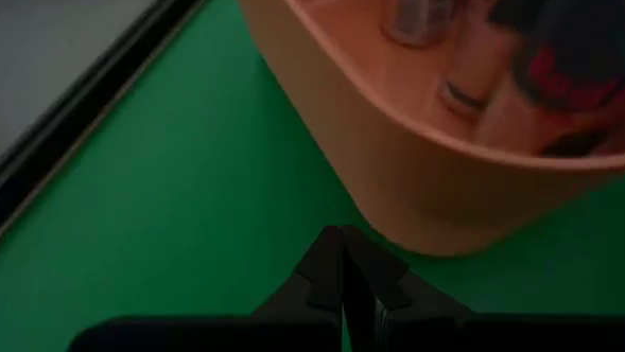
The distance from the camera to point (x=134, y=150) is 24.1 centimetres.
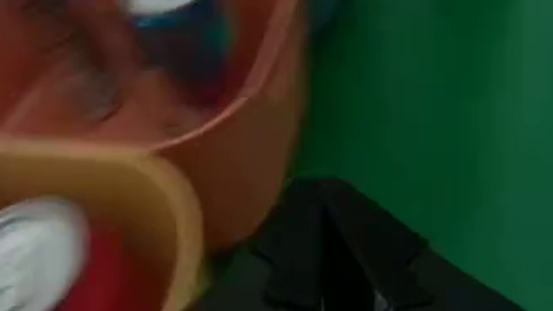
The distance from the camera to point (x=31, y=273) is 18.8 centimetres.
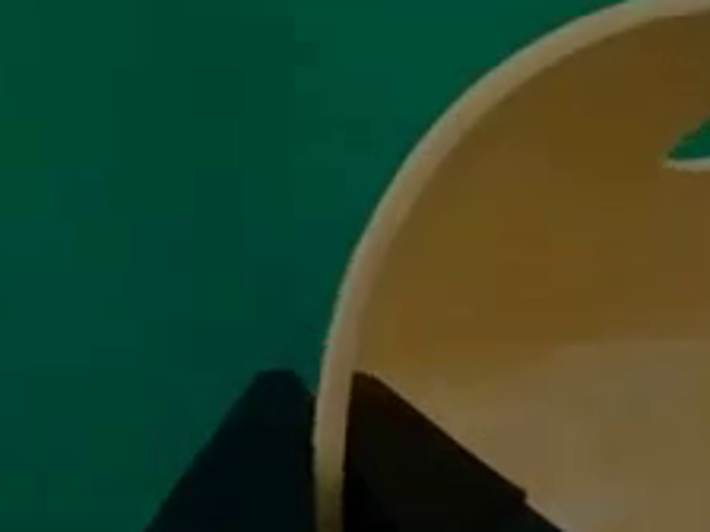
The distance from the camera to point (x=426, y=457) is 8.4 centimetres.
